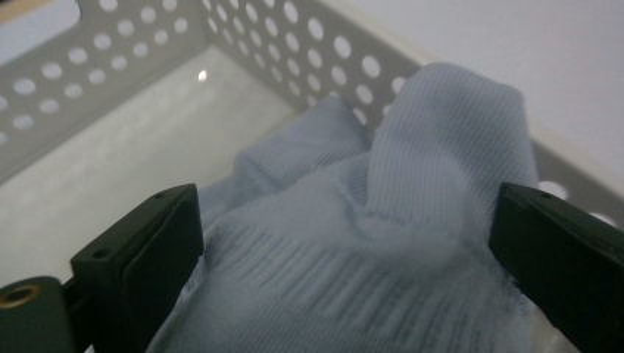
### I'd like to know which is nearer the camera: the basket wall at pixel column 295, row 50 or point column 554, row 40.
basket wall at pixel column 295, row 50

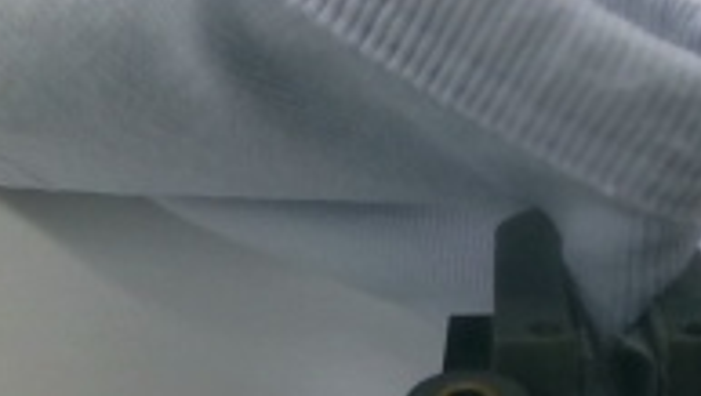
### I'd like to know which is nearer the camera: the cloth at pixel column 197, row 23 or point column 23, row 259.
cloth at pixel column 197, row 23

